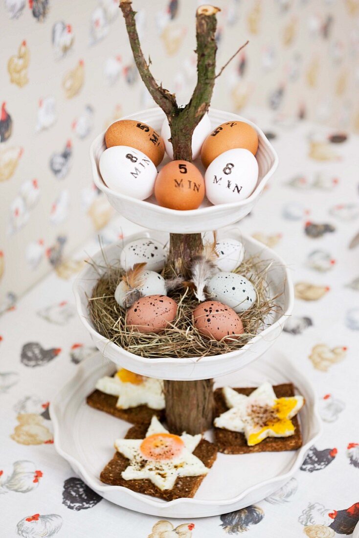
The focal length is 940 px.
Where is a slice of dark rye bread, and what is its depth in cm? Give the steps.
Position in the image: (146, 484)
Edges: (101, 472), (213, 464)
Apparent span = sqrt((213 - 101)^2 + (472 - 464)^2) = 112 px
Physical span ≈ 11.2 cm
Distance from the camera = focal length * physical span / apparent span = 940 * 11.2 / 112 = 94.0 cm
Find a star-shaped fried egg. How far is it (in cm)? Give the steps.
Position in the image: (161, 456)
Edges: (116, 448), (199, 459)
Apparent span = sqrt((199 - 116)^2 + (459 - 448)^2) = 84 px
Physical span ≈ 8.6 cm
Distance from the camera = focal length * physical span / apparent span = 940 * 8.6 / 84 = 96.2 cm
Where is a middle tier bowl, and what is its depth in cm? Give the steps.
Position in the image: (193, 364)
Edges: (83, 323), (291, 308)
Apparent span = sqrt((291 - 83)^2 + (323 - 308)^2) = 209 px
Physical span ≈ 19.9 cm
Distance from the camera = focal length * physical span / apparent span = 940 * 19.9 / 209 = 89.5 cm
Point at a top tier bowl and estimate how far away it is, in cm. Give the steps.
Position in the image: (191, 216)
Edges: (101, 189), (267, 179)
Apparent span = sqrt((267 - 101)^2 + (189 - 179)^2) = 166 px
Physical span ≈ 14.8 cm
Distance from the camera = focal length * physical span / apparent span = 940 * 14.8 / 166 = 83.8 cm
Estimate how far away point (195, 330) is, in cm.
88.6
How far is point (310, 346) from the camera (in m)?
1.136
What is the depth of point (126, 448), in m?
0.971
